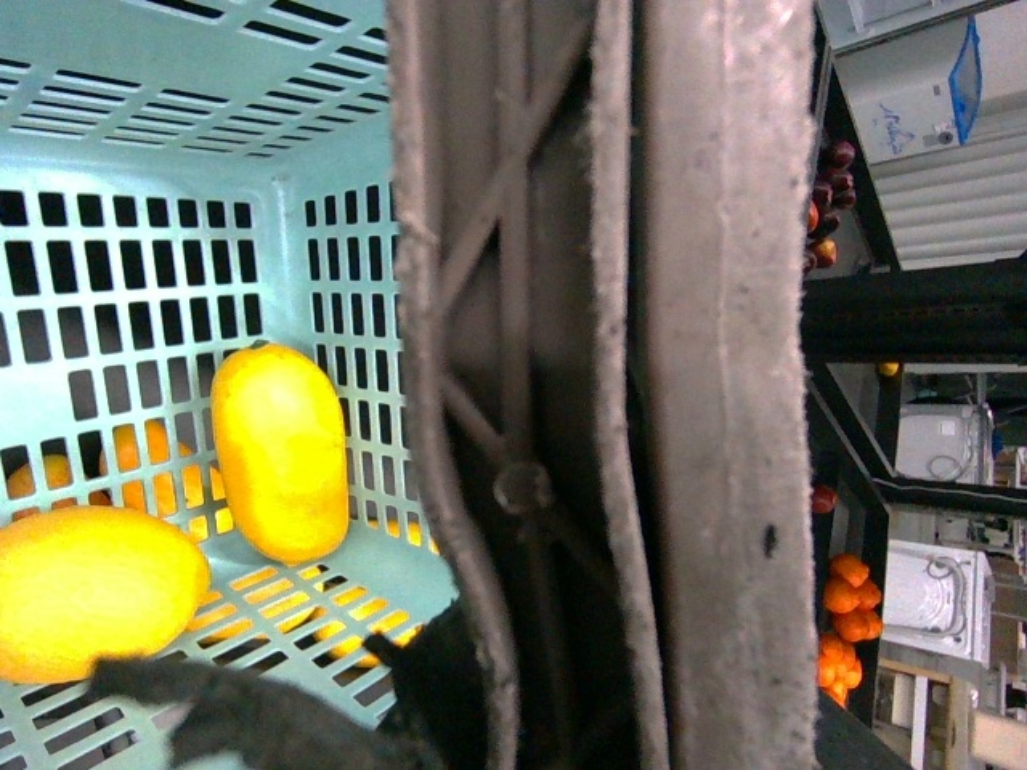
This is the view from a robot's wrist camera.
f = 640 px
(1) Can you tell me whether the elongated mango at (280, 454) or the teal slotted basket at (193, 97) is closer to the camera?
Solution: teal slotted basket
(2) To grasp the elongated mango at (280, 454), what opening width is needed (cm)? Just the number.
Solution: 5.8
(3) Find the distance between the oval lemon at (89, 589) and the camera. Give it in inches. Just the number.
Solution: 9.2
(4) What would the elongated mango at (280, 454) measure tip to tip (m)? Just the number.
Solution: 0.107
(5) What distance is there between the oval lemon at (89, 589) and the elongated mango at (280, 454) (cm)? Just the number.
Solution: 9.1
